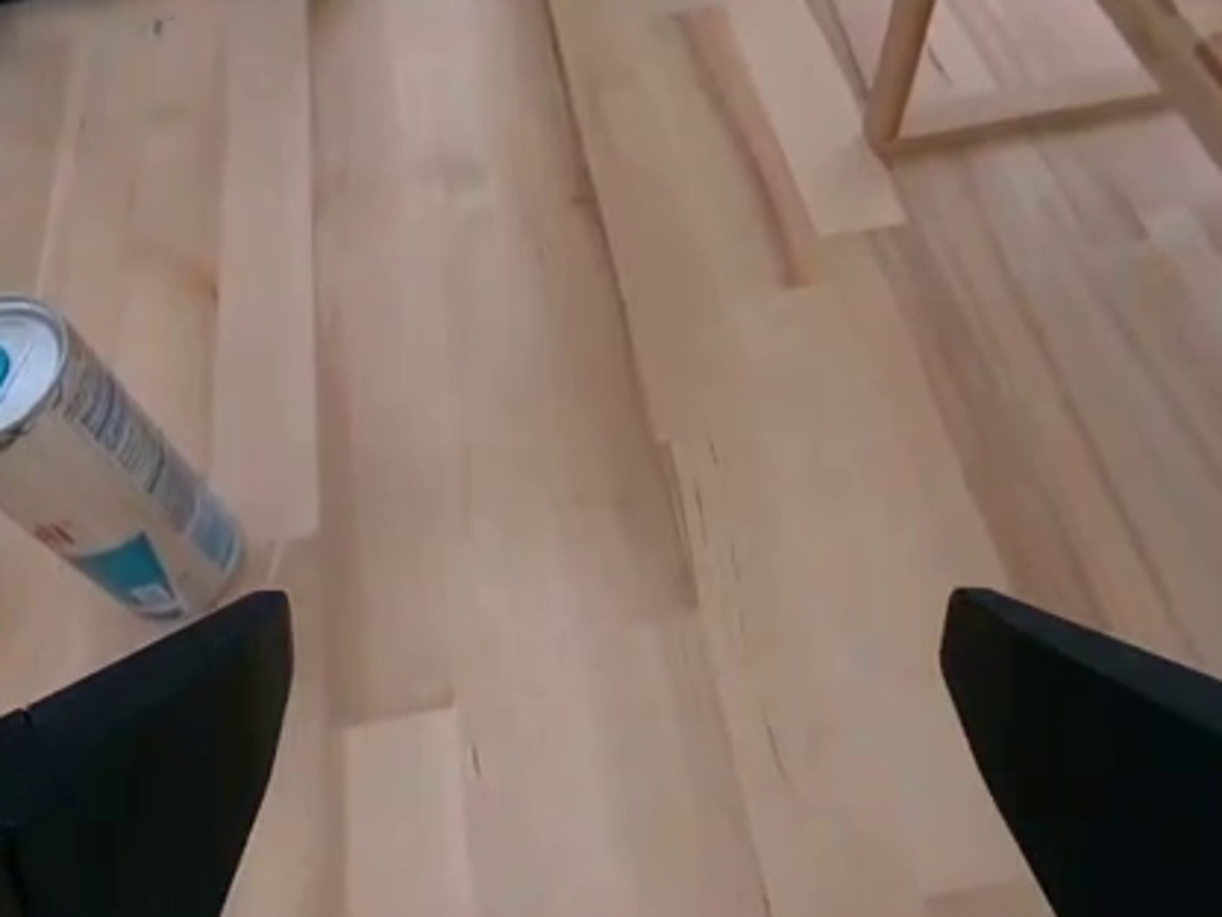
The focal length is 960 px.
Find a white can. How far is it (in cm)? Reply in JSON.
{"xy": [7, 398], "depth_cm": 25.8}
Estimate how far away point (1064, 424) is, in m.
0.371
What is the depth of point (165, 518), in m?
0.322
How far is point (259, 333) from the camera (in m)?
0.434
